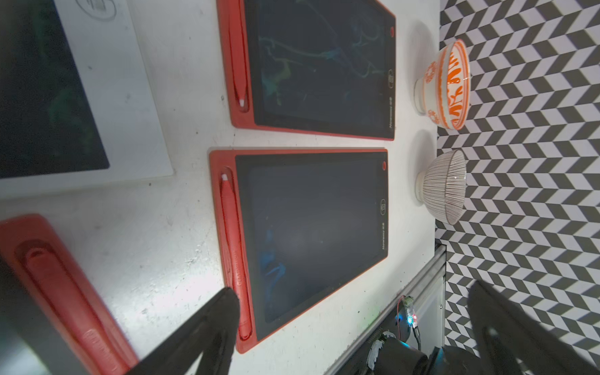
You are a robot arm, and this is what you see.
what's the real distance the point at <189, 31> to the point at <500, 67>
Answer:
22.7 inches
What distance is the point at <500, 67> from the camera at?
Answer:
17.1 inches
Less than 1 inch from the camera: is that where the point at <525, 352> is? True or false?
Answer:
false
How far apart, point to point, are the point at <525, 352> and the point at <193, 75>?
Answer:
7.8 inches
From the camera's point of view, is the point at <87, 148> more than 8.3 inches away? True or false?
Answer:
false
